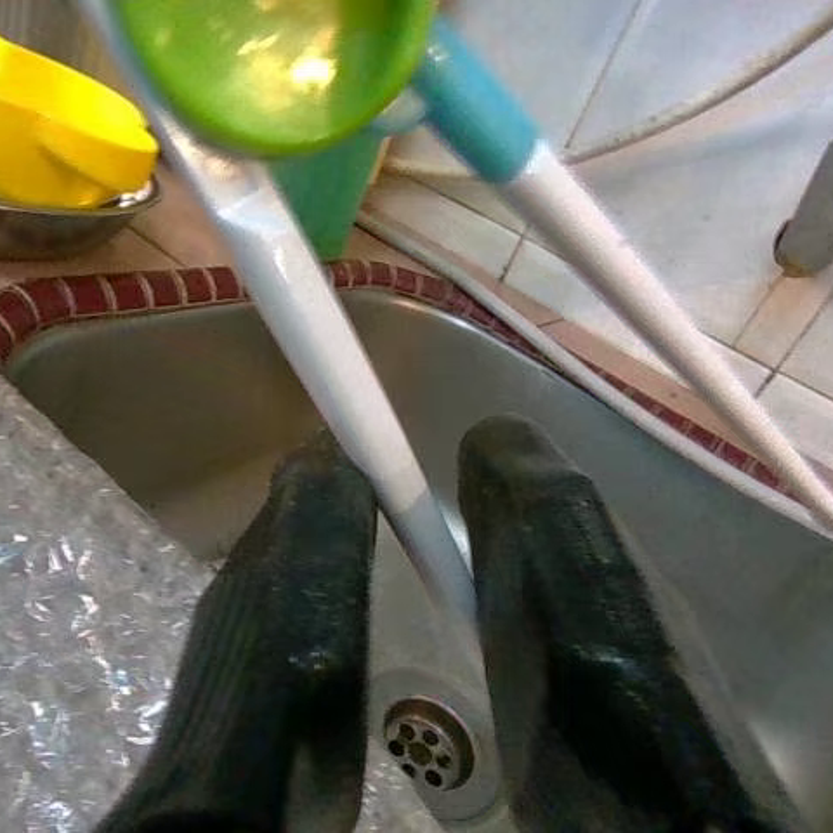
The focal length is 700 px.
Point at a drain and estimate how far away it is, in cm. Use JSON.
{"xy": [427, 736], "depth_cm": 36.2}
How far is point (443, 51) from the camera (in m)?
0.064
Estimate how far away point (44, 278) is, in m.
0.274
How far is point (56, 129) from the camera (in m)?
0.259
